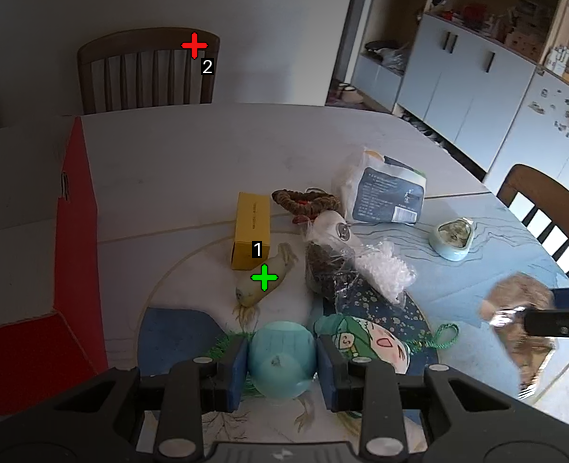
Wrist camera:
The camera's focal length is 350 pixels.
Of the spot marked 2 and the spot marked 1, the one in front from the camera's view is the spot marked 1.
